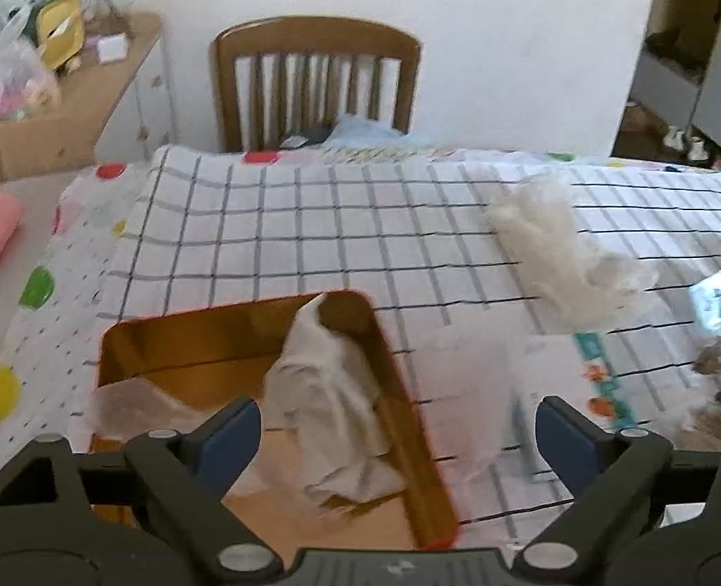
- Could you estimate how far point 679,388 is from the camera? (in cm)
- around 36.5 cm
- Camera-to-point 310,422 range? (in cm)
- around 30.5 cm
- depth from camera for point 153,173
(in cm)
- around 50.3 cm
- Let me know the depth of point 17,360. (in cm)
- around 35.6 cm
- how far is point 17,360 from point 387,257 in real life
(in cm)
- around 33.8 cm
